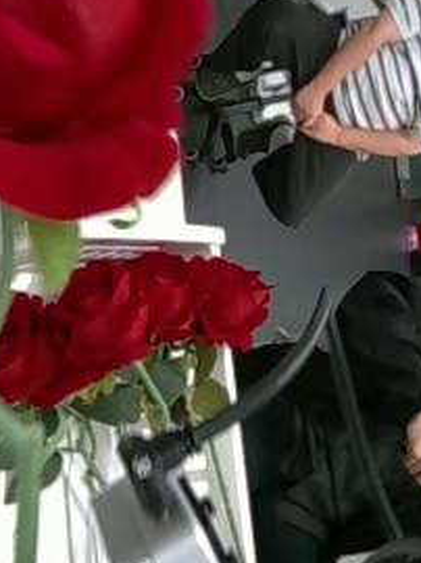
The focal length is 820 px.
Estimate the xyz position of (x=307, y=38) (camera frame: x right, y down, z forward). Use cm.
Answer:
(28.1, -70.7, 230.0)

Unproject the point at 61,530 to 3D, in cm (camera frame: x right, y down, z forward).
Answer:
(-11.6, 19.3, 69.9)

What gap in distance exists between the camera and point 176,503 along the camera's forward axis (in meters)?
0.221

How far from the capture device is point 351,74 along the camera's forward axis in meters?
2.244

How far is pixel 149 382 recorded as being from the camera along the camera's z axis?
0.650 metres

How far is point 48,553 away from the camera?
0.680 metres

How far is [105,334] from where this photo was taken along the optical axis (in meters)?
0.582

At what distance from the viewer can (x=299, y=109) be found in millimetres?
2282

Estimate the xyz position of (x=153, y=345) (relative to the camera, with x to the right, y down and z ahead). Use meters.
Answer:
(-0.042, 0.045, 0.633)

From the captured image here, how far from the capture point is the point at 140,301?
0.599 m

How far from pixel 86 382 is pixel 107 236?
0.333 ft

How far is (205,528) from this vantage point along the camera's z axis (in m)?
0.222

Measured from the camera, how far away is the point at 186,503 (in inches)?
8.74

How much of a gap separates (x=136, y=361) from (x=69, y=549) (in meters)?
0.197
